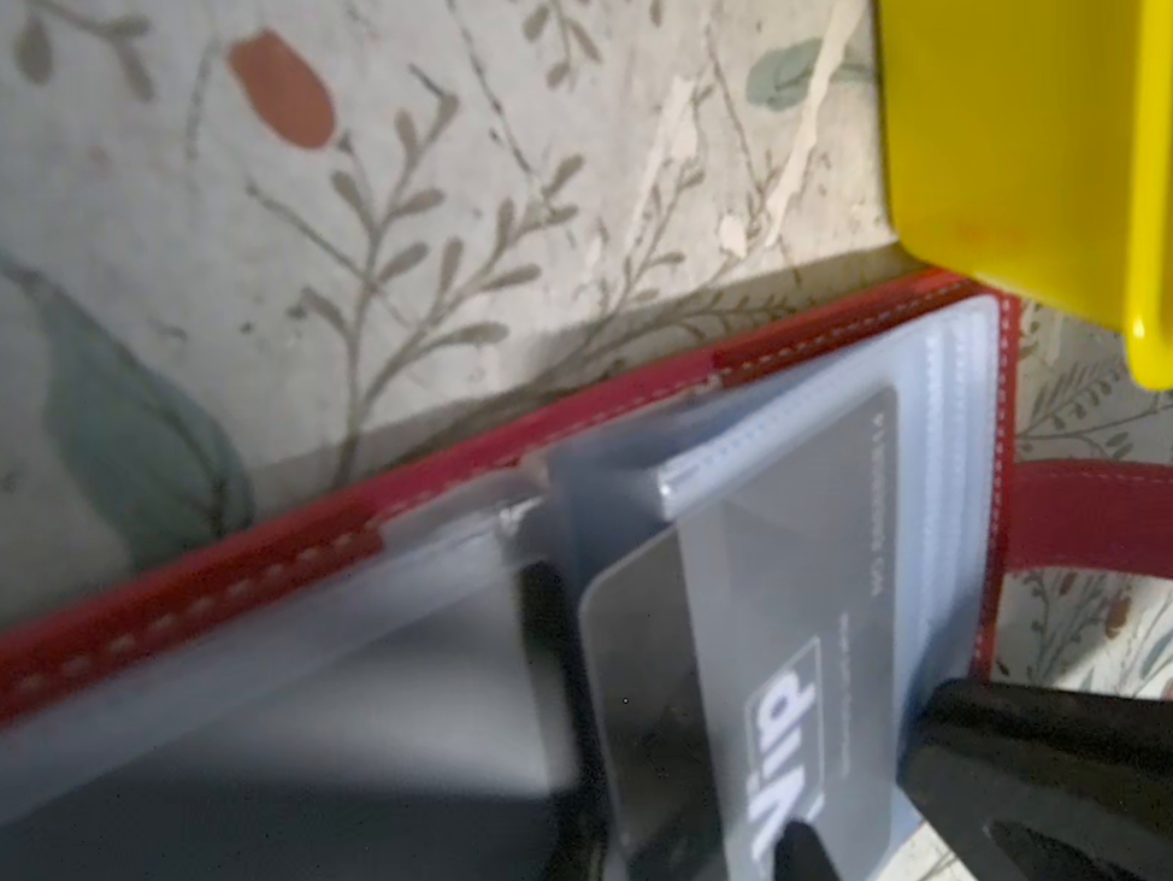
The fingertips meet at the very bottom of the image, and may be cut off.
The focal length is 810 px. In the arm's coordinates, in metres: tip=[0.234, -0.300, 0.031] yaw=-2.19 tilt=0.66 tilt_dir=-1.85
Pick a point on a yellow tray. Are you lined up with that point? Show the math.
Yellow tray: pixel (1153, 205)
Where the gripper would land, going straight down: (662, 864)
Offset right in the picture: about 0.040 m
Offset up in the picture: about 0.071 m
Picture right, in the arm's axes = (cos(yaw), sin(yaw)) = (cos(-2.19), sin(-2.19)) = (-0.580, -0.814)
Picture up, in the arm's axes = (-sin(yaw), cos(yaw)) = (0.814, -0.580)
Move = offset right * picture right + offset up * picture up = 0.040 * (-0.580, -0.814) + 0.071 * (0.814, -0.580) = (0.035, -0.074) m
New position = tip + move = (0.234, -0.300) + (0.035, -0.074) = (0.269, -0.374) m
Distance to move = sqrt(0.035^2 + (-0.074)^2) = 0.082 m
Lined up (within 0.02 m)? 0.082 >= 0.02, so no
